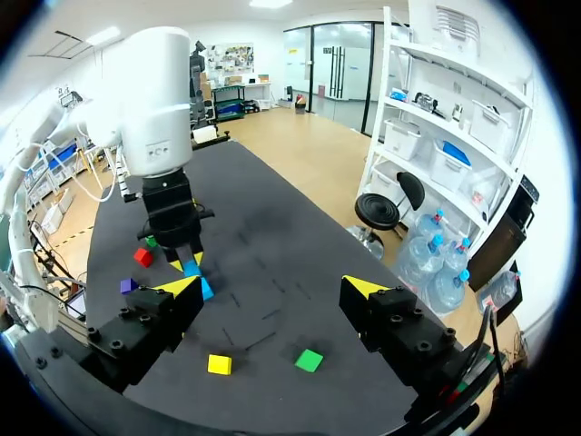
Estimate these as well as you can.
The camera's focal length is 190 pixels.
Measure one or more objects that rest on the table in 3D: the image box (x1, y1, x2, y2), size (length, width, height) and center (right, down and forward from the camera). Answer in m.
- red cube: [133, 248, 153, 268]; [0.045, 0.029, 0.030]; [-0.329, 0.099, 0.337] m

